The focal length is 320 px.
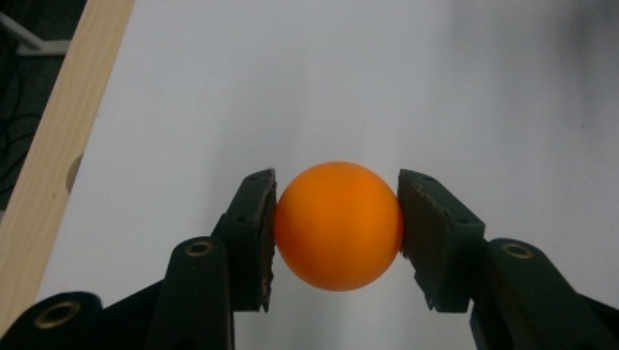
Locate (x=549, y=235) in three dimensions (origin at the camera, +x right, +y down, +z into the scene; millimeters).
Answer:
(144, 36, 189)

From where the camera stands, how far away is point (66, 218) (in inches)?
11.06

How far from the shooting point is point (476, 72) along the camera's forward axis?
0.755 feet

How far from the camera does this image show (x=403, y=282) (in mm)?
200

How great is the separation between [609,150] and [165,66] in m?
0.357

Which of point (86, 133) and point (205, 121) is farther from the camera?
point (86, 133)

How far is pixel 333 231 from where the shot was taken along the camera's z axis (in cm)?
7.8

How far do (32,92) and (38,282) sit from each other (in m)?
1.519

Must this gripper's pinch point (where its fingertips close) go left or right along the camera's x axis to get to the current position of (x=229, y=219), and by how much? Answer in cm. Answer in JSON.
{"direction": "left", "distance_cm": 2.8}

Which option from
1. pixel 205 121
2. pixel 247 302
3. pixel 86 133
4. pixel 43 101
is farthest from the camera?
pixel 43 101

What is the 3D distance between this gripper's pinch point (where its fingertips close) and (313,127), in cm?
14.3

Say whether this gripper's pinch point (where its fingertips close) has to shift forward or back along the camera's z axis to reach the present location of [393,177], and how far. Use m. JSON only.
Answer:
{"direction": "forward", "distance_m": 0.109}

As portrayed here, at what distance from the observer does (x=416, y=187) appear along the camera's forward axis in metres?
0.088

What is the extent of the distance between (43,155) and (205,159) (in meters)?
0.195

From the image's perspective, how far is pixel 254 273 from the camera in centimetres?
7.4

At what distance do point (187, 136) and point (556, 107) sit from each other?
28.0 centimetres

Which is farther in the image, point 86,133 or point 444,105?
point 86,133

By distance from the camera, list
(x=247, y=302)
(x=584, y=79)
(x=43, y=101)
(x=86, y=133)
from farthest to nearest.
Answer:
(x=43, y=101) → (x=86, y=133) → (x=584, y=79) → (x=247, y=302)

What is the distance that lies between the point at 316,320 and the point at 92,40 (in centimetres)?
38.3

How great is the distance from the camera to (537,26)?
0.752 ft

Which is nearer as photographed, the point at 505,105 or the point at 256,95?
the point at 505,105

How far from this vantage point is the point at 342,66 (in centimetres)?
25.9

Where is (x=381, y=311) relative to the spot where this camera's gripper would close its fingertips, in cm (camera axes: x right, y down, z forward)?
(3.6, 7.8, 8.4)

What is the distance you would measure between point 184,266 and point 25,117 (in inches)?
68.53

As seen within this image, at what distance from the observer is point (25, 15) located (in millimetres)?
1561

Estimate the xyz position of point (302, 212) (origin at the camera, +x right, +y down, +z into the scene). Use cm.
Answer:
(-0.2, 1.0, 8.2)

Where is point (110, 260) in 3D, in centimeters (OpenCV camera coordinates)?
(-16.3, 7.0, 25.7)
